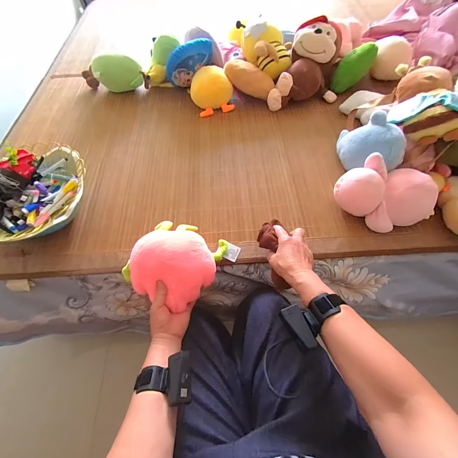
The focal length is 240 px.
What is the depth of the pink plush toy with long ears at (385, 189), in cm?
57.9
